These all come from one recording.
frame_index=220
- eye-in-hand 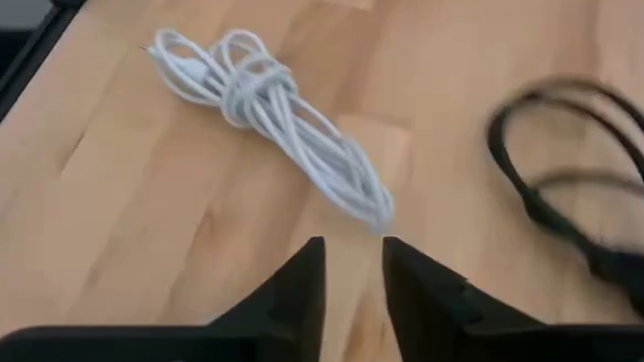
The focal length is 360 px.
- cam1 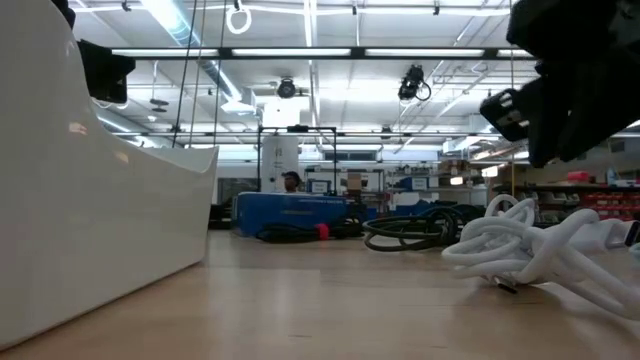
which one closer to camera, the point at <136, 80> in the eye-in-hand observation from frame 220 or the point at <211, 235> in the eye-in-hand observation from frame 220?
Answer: The point at <211, 235> in the eye-in-hand observation from frame 220
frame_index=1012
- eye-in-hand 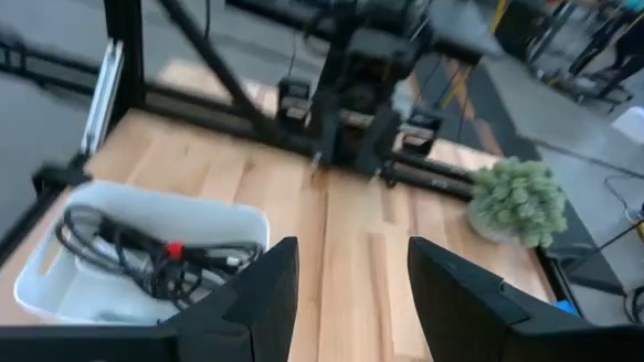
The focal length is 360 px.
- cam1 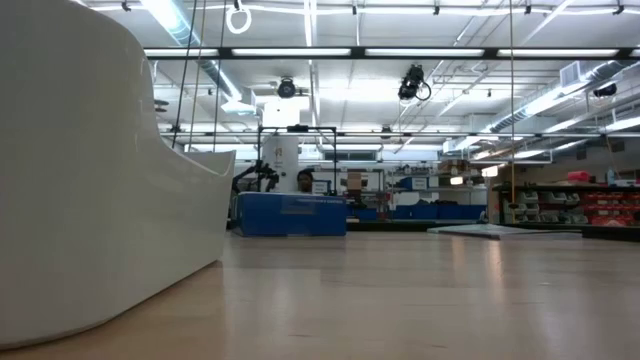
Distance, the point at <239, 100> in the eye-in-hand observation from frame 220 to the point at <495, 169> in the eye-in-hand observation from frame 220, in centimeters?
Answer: 14.2 cm
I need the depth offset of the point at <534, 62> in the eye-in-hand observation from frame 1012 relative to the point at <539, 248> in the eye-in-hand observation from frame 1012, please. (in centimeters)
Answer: 321.1 cm
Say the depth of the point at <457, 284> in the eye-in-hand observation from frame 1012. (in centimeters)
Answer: 7.4 cm
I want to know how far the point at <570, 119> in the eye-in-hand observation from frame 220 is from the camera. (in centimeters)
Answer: 20.2 cm
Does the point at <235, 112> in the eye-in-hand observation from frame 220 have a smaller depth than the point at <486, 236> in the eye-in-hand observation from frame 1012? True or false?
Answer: True
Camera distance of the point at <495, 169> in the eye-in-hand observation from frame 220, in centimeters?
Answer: 19.4 cm
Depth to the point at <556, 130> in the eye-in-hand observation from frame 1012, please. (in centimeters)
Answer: 306.3 cm
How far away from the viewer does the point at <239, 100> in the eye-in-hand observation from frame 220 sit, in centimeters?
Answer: 18.7 cm
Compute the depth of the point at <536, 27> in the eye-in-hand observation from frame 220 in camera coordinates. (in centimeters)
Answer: 22.6 cm
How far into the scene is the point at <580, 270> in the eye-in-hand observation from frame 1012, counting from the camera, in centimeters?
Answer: 188.3 cm
